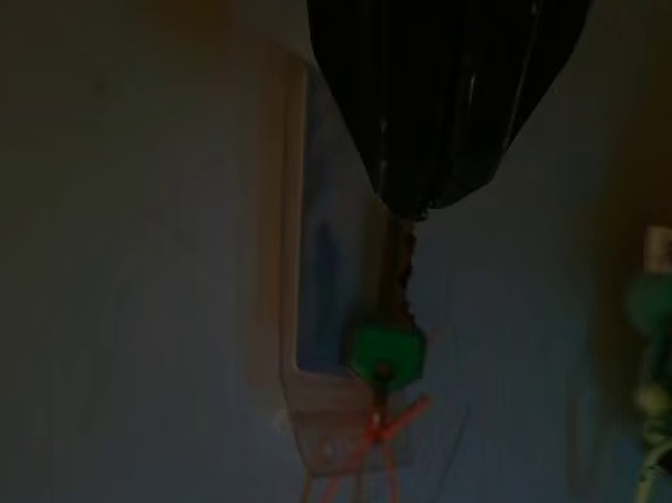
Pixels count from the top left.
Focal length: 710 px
farthest of point (197, 137) and point (371, 73): point (197, 137)
camera range to point (355, 303): 7.3 inches
point (325, 275) z-depth: 7.1 inches
point (454, 456) camera depth: 8.0 inches
point (224, 213) distance to camera: 6.6 inches
